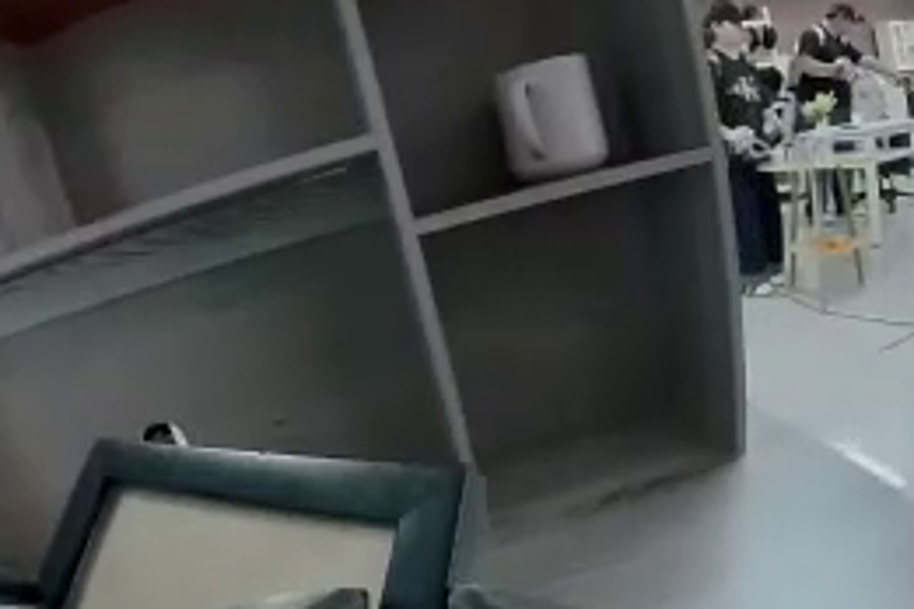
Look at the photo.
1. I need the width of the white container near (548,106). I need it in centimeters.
I'd estimate 7.8 centimeters.
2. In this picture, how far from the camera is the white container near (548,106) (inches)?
The white container near (548,106) sits about 15.1 inches away.
